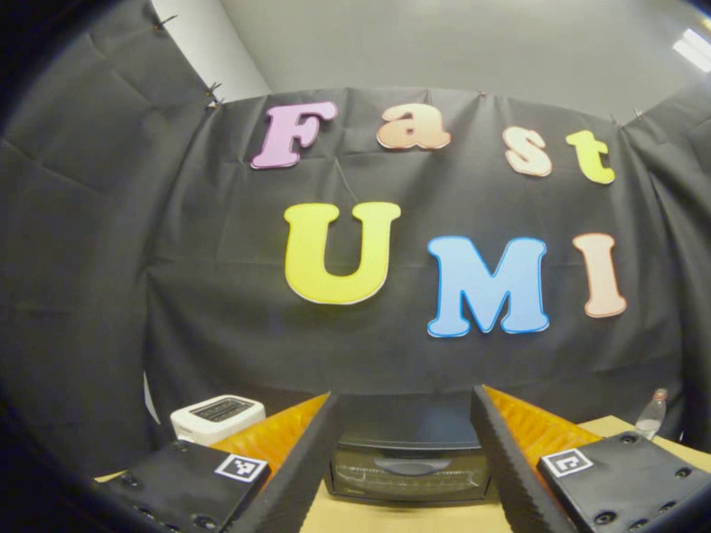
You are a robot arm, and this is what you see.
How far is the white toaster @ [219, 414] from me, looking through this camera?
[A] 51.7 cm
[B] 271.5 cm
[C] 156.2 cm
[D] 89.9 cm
[A]
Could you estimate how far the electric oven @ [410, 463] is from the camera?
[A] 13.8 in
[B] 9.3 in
[A]
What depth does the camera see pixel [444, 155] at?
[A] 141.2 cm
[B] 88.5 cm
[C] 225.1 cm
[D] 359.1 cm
[B]
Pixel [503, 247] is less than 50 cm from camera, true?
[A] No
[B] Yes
[A]
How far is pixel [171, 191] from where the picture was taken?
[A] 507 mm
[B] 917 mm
[B]
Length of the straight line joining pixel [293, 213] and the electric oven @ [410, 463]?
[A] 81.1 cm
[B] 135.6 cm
[A]
